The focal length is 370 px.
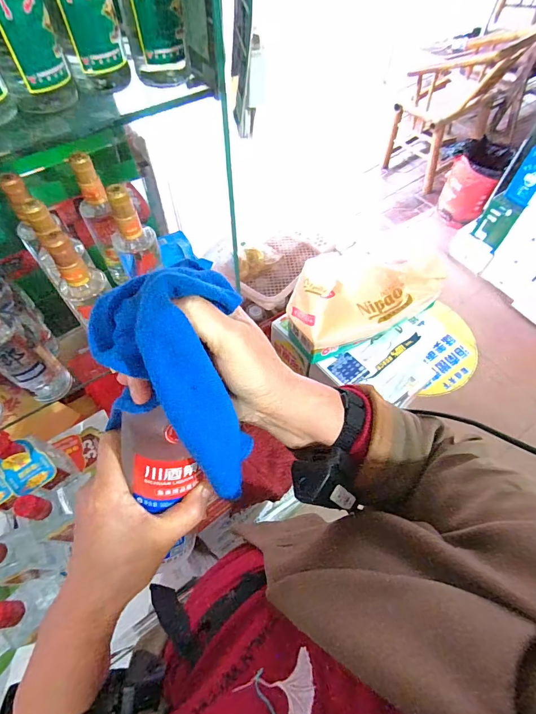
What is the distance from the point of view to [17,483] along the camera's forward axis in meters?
0.51

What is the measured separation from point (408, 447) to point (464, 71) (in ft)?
8.47

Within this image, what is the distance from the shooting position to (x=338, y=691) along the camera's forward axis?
21.1 cm

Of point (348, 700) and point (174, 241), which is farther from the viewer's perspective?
point (174, 241)

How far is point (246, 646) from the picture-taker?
0.27 m

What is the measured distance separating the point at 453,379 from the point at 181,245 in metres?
1.26

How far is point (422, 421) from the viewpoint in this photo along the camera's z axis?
35.0cm

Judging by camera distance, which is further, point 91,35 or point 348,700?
point 91,35

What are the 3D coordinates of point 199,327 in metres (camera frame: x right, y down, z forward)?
(-0.041, -0.018, 0.222)

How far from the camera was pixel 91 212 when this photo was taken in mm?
653

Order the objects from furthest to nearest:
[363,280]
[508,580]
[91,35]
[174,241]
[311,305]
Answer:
[174,241], [363,280], [311,305], [91,35], [508,580]

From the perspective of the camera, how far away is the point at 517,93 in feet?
6.49

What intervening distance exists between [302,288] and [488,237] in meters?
1.49

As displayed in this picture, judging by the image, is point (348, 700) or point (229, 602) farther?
point (229, 602)

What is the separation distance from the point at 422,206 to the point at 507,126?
661 millimetres

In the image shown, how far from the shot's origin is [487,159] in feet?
5.97

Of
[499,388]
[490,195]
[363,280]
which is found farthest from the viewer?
[490,195]

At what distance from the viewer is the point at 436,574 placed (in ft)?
0.73

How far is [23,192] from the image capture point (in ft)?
1.82

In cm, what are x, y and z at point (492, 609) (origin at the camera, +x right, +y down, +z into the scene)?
(11.2, 12.7, 18.4)

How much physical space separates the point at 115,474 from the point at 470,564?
242 mm

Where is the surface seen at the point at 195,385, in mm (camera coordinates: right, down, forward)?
(-43, 17, 220)

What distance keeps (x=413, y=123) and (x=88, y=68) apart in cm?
227.8
